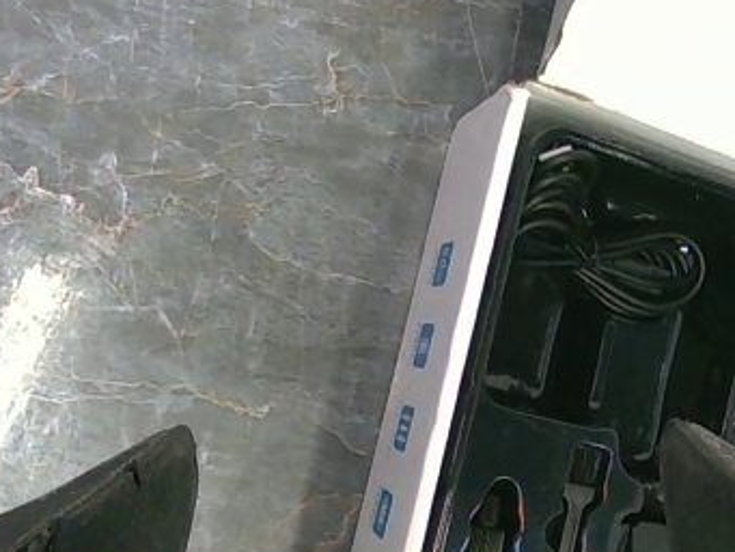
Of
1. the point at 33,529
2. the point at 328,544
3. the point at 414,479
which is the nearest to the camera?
the point at 33,529

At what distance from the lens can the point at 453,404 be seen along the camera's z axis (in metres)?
0.261

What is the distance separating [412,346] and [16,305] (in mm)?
134

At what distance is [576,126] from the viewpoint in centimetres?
28.7

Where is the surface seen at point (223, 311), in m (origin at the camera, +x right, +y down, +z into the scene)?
(-0.051, 0.013, 0.306)

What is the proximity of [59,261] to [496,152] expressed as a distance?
15.0 cm

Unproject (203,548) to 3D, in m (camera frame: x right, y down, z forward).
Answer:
(-0.058, 0.097, 0.300)

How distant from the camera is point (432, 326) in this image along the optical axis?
28.5 centimetres

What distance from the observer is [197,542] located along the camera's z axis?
29.9 cm

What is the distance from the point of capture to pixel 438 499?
265mm

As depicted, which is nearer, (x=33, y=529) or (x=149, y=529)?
(x=33, y=529)

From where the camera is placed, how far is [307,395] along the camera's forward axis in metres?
0.312

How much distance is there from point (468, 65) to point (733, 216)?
117 millimetres

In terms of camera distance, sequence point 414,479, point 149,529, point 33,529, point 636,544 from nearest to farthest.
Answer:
point 33,529 → point 149,529 → point 414,479 → point 636,544

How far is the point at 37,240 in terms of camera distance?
0.291 metres

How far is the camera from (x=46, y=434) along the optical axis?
0.289 metres

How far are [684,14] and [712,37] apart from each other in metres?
0.014

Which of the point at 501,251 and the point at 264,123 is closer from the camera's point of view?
the point at 501,251

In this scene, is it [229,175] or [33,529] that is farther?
[229,175]

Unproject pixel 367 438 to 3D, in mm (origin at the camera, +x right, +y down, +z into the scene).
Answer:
(0, 62, 317)

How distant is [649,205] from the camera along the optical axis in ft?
1.036

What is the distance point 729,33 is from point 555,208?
0.087 m

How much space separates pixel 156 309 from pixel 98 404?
3.8cm
